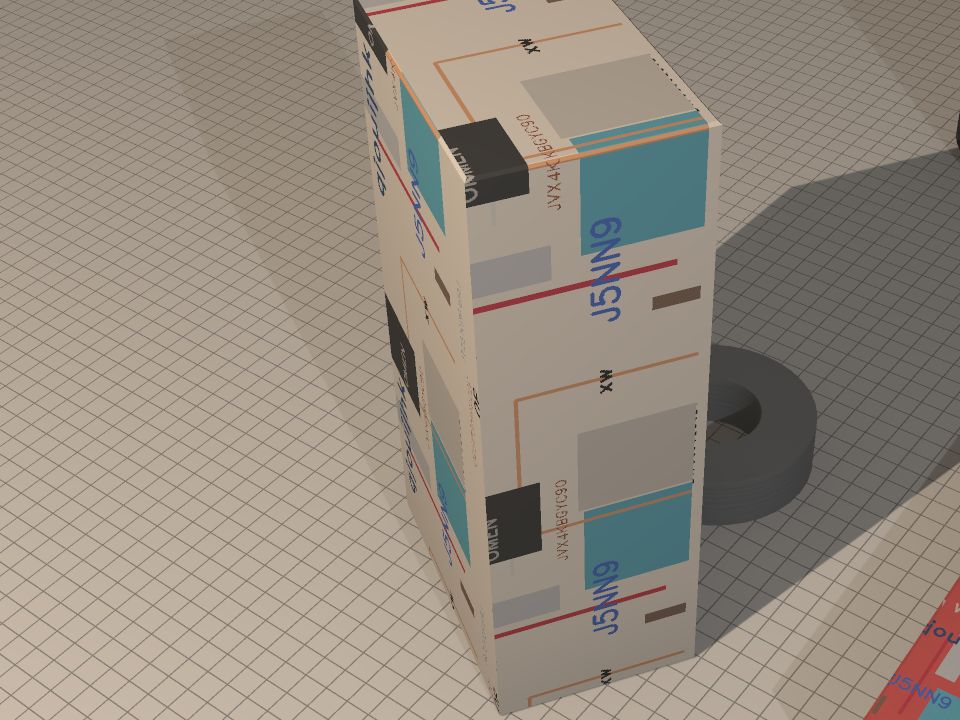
Question: Is the box at (547, 325) further back in the scene than the point at (276, 294)? Yes or no?
Answer: no

Question: Say the depth of the point at (625, 349). Measure in millimeters. No need to be exact.
Answer: 392 millimetres

Question: How far is the point at (606, 530) from where the picture was taken in millimeters? No need to be exact.
Answer: 430 millimetres

Question: Report the depth value at the point at (449, 101). Measure in millimeters. No need to be exact.
Answer: 372 millimetres

Question: Give me the direct distance from the box at (547, 325) to the point at (312, 583). Measure in millimeters. No need to be exact.
Answer: 163 millimetres

Question: Please estimate how far the point at (592, 450) lies from the point at (450, 307). Measure in millimeters. No need to be exact.
Answer: 53 millimetres

Question: Is the point at (312, 583) out past 1000 millimetres from the camera? Yes or no?
Answer: no

